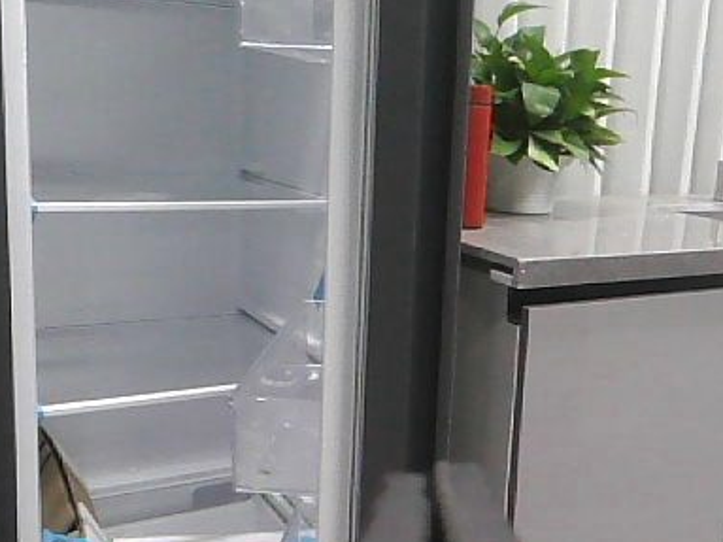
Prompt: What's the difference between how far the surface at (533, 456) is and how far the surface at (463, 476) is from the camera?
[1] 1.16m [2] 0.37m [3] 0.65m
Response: 1

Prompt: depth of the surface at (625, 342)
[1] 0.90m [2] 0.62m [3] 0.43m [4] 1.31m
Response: 4

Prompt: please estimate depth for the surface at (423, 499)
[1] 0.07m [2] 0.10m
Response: 2

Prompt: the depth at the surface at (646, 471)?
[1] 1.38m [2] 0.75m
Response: 1

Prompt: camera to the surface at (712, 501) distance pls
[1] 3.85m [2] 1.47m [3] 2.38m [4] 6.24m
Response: 2

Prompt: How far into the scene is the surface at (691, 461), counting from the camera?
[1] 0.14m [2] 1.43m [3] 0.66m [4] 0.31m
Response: 2

